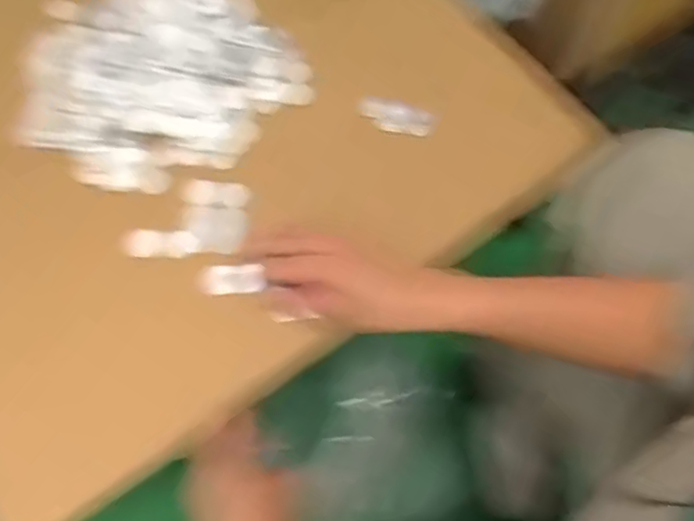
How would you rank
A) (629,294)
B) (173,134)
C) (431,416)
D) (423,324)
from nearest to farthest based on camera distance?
(629,294) < (423,324) < (173,134) < (431,416)

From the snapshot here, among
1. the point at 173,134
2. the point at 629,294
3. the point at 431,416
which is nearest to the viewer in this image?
the point at 629,294

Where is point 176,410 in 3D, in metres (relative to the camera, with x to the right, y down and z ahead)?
(-0.133, 0.117, 0.477)

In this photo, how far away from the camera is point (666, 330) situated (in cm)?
39.2

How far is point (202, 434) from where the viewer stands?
0.471m

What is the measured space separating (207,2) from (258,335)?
1.288 feet

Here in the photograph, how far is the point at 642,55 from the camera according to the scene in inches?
37.73

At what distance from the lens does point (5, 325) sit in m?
0.487

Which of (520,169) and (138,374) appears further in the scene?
(520,169)

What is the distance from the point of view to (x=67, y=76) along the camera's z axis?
0.597 meters

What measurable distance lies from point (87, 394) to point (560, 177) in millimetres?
482

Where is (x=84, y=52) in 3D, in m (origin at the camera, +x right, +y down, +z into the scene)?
(-0.266, -0.210, 0.615)

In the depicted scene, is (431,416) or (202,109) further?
(431,416)

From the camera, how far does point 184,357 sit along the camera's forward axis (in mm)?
492

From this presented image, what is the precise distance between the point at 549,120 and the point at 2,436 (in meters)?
0.546

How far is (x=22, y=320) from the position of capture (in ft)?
1.594

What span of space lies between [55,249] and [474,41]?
1.458ft

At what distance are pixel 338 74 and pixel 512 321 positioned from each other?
1.174ft

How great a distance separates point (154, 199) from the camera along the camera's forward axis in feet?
1.794

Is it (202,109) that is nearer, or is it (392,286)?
(392,286)

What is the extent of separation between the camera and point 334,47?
0.642m

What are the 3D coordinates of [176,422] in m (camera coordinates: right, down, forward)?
(-0.132, 0.125, 0.473)

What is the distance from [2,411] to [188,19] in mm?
425
